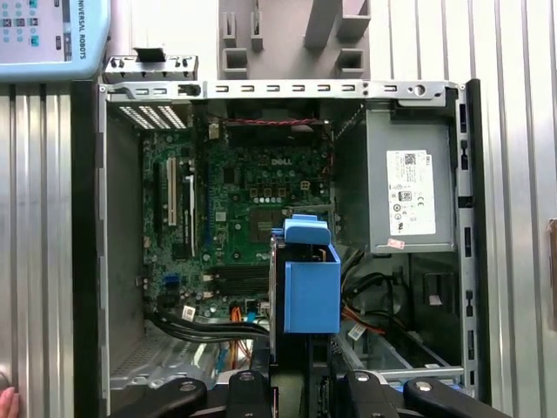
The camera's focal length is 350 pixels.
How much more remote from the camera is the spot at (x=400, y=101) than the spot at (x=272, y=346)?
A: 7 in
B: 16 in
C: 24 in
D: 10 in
A: 7 in
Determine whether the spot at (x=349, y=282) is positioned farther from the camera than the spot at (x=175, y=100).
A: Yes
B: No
A: Yes
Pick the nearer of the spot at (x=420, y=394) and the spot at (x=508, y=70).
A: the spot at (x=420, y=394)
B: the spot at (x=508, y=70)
A: the spot at (x=420, y=394)
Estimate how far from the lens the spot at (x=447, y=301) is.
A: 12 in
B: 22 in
A: 12 in
